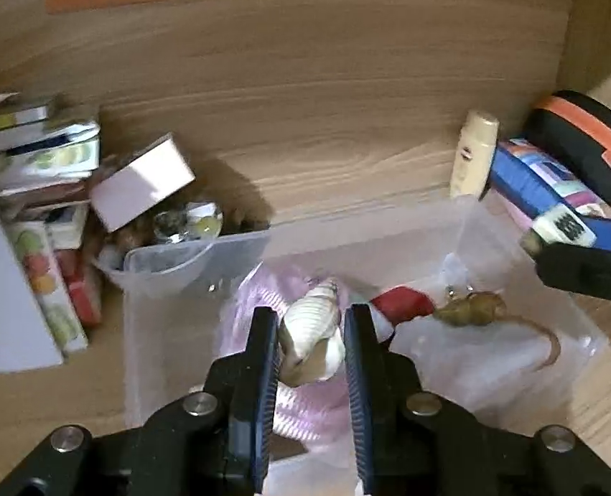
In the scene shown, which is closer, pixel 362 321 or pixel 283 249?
pixel 362 321

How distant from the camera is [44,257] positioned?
24.3cm

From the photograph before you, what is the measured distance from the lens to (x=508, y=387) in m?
0.19

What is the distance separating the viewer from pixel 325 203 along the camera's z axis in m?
0.44

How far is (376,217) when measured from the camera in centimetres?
30.7

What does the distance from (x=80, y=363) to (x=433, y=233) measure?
28.2cm

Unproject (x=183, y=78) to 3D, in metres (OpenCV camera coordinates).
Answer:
(-0.095, -0.129, 0.315)

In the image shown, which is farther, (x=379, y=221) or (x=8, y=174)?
(x=379, y=221)

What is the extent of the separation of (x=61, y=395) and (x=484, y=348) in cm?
26.5

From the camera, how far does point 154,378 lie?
9.41 inches

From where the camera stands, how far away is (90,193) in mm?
272

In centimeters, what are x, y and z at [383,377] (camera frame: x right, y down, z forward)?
(1.6, 2.8, 9.1)

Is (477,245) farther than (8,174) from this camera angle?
Yes

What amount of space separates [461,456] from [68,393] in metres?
0.28

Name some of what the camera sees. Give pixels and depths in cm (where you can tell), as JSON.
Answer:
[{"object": "tile", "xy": [563, 227], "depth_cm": 16.1}, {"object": "clear plastic bin", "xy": [170, 265]}, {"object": "cream seashell", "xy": [310, 334], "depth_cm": 12.3}]

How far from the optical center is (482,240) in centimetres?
31.7

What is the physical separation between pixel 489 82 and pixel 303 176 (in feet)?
0.73

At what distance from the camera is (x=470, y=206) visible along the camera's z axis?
32.4cm
